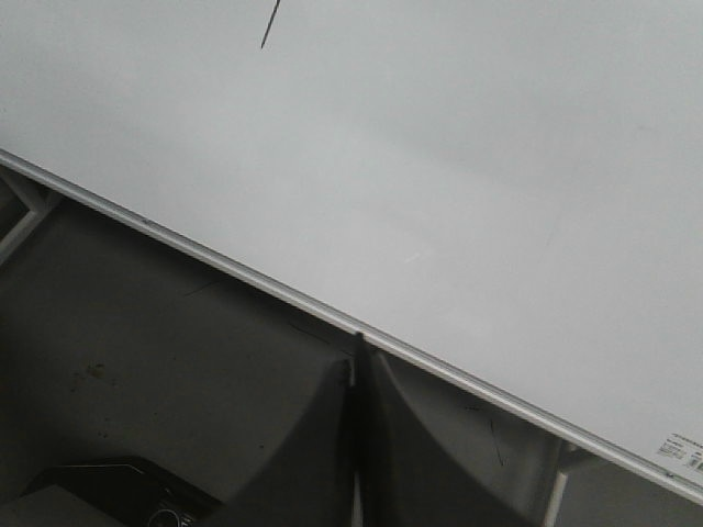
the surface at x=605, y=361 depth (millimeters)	429
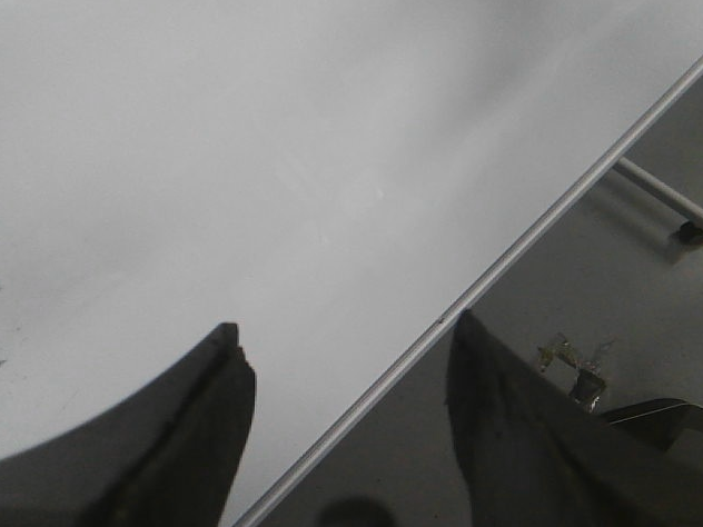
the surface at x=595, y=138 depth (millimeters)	475
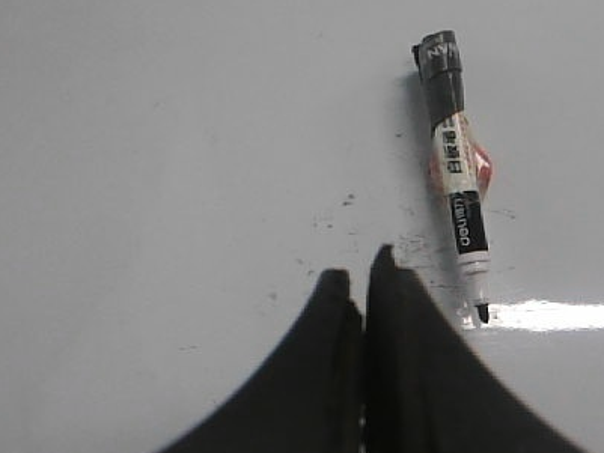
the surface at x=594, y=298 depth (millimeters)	338
